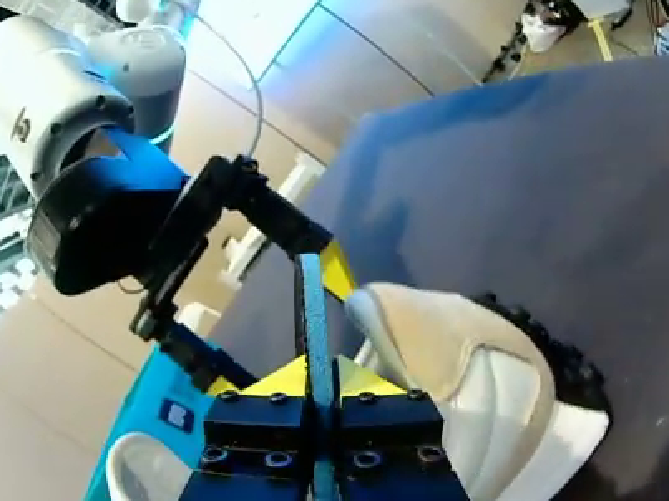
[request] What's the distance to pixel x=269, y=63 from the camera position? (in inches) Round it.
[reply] 65 in
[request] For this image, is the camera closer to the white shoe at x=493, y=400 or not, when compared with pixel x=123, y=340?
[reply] yes
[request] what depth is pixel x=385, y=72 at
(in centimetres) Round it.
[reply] 196 cm
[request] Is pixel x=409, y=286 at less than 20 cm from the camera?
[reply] no
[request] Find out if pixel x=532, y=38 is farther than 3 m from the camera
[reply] no
